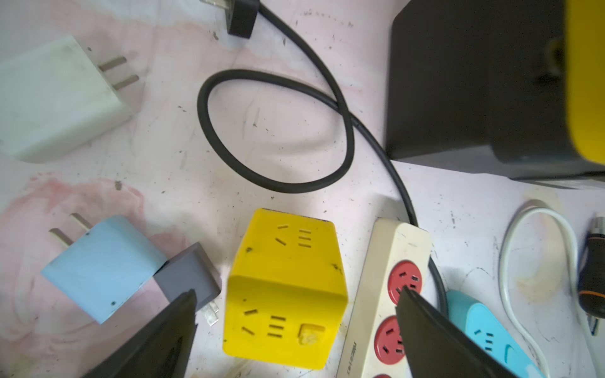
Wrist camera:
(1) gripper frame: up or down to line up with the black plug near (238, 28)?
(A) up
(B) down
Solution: (A)
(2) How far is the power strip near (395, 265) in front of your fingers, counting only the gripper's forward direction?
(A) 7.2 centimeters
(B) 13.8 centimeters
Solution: (A)
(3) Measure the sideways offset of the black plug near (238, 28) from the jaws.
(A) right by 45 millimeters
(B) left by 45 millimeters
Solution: (B)
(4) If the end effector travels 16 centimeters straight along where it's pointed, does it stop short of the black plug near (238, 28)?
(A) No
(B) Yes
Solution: (A)
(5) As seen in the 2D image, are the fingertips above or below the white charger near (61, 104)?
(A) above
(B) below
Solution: (B)
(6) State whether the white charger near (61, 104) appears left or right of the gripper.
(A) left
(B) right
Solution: (A)
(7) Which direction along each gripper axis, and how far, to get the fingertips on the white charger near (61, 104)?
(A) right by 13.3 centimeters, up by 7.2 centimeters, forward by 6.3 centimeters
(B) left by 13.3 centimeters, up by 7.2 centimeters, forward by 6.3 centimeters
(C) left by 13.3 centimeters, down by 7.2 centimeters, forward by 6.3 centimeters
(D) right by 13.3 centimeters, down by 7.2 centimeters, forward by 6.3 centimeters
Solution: (B)
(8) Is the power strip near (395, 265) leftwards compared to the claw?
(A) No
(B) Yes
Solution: (A)
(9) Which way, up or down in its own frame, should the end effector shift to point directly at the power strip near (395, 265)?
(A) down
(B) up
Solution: (A)
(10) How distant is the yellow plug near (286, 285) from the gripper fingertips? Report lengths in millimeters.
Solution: 14 millimeters.
